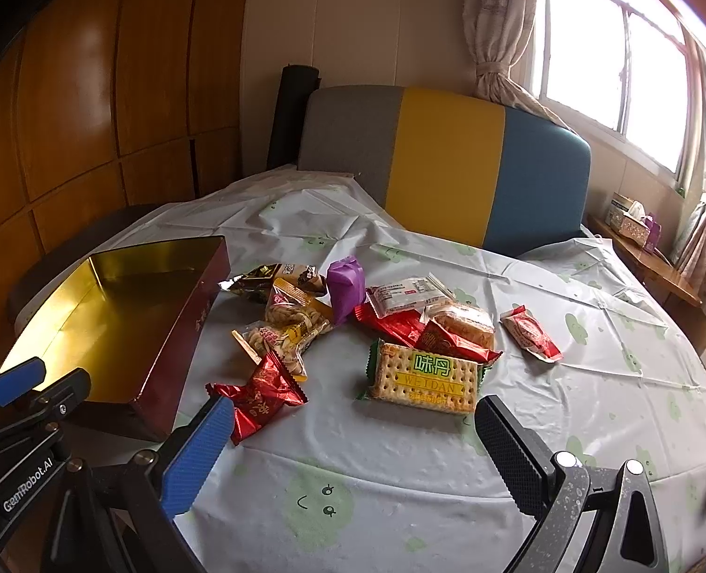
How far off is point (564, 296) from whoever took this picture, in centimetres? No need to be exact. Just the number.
39
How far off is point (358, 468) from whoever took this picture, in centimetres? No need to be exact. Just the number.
17
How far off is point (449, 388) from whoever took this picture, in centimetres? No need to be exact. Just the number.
21
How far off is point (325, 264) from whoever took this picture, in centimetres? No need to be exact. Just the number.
39
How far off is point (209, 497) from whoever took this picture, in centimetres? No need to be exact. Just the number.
14
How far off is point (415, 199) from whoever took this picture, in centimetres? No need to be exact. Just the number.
97
